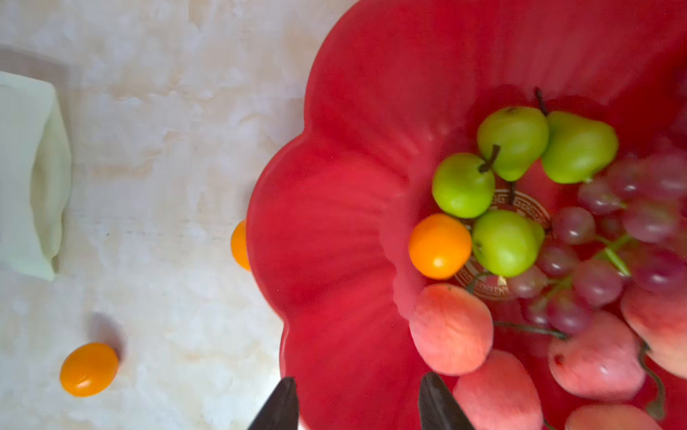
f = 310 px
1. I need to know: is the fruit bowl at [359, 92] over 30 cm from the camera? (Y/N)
N
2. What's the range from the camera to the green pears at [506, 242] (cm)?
14.7
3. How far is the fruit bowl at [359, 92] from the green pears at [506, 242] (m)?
0.096
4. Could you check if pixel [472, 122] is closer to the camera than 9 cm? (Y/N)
N
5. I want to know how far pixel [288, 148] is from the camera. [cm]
14.4
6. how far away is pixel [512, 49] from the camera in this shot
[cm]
14.1
